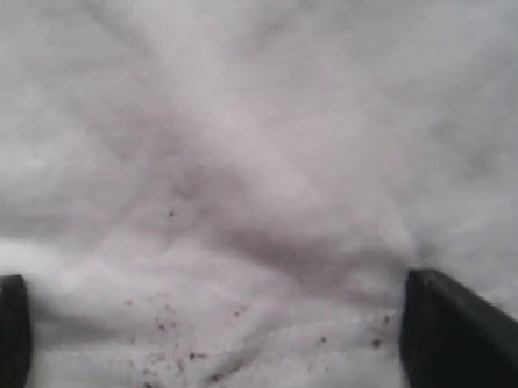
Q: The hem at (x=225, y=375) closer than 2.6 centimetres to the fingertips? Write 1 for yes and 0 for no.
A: 1
